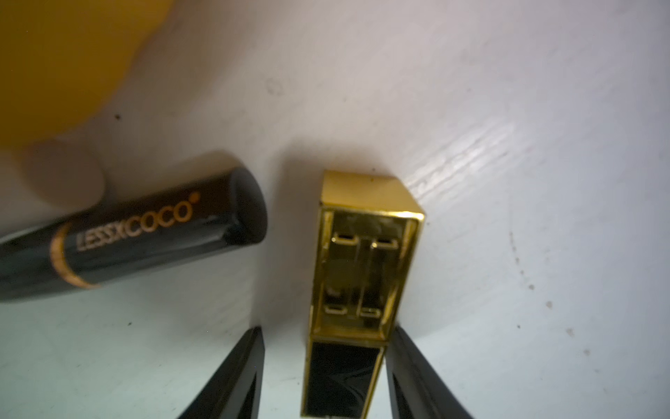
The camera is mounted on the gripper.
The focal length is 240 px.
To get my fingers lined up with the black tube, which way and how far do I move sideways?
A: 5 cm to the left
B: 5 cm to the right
A
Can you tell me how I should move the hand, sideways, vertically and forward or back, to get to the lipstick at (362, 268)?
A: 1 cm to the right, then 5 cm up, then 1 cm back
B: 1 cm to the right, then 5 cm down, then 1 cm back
A
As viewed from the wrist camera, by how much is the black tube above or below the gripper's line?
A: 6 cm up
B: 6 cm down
A
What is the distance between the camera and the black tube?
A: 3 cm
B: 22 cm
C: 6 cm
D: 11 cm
C
